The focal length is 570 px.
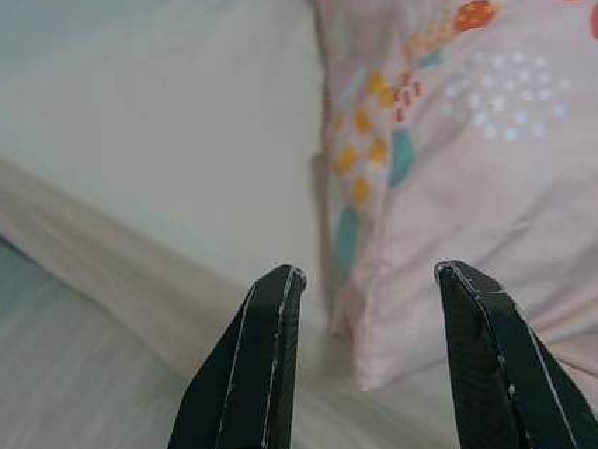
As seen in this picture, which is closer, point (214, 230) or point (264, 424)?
point (264, 424)

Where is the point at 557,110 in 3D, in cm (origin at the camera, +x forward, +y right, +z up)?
(28.5, 13.4, 5.9)

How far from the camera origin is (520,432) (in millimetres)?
71

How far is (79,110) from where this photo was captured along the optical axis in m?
0.52

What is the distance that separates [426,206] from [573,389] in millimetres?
223

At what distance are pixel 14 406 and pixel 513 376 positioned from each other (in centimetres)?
92.7

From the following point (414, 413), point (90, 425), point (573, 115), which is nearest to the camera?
point (573, 115)

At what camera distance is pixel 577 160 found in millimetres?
281

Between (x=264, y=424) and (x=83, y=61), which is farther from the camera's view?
(x=83, y=61)

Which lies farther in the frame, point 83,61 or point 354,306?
point 83,61

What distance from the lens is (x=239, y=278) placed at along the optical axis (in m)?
0.42

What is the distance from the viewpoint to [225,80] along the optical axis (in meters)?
0.51

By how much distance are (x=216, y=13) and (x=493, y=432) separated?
544 mm

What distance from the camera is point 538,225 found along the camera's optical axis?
0.927 feet

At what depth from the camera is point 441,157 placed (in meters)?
0.29

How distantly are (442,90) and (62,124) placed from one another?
0.35 m

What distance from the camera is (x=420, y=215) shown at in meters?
0.29

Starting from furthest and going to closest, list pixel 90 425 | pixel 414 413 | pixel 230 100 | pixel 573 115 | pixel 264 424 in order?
pixel 90 425 > pixel 230 100 > pixel 414 413 > pixel 573 115 > pixel 264 424

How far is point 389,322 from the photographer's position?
290mm

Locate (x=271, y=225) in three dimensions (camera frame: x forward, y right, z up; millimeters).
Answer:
(438, -20, 0)

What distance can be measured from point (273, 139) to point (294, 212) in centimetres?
7.3

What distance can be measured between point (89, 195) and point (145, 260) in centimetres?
7.1

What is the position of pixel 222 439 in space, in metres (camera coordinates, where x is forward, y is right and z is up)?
(0.070, -0.009, -0.026)
